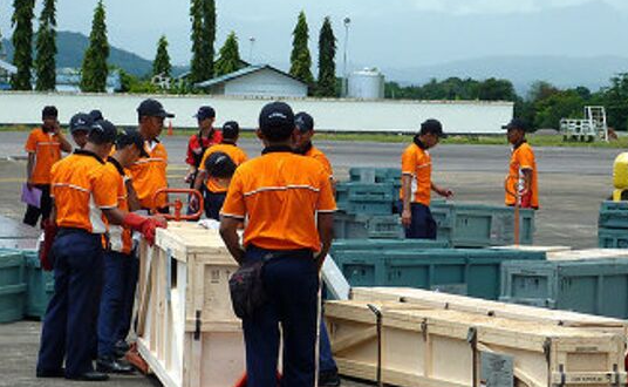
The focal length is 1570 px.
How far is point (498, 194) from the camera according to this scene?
1492 inches

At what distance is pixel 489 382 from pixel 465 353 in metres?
0.34

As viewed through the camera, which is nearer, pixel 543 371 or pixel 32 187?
pixel 543 371

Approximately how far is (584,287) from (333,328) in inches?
118

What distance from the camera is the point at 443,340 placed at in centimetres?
1083

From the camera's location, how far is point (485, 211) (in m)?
21.9

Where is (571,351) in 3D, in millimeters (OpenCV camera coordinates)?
(1652, 1012, 10023)

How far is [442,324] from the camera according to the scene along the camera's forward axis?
1079 centimetres

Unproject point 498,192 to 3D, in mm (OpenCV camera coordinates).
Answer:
(4525, -15, 38334)

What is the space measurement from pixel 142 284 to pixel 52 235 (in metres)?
0.76

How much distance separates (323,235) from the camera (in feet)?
29.3

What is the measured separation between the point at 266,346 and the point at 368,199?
13212mm

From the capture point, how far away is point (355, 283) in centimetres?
1343

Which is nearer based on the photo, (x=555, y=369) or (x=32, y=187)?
(x=555, y=369)

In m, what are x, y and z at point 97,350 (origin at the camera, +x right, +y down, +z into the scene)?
(-1.62, 1.17, 11.80)

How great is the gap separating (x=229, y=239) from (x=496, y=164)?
45912 millimetres

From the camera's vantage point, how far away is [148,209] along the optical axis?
13.3 m

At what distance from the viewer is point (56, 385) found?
11111 millimetres

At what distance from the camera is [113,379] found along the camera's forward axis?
37.6 feet

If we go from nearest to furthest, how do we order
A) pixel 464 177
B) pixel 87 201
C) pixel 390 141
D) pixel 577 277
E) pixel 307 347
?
pixel 307 347 → pixel 87 201 → pixel 577 277 → pixel 464 177 → pixel 390 141

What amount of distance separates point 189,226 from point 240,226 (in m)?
2.20

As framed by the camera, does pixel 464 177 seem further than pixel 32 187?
Yes

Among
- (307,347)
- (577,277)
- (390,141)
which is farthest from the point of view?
(390,141)
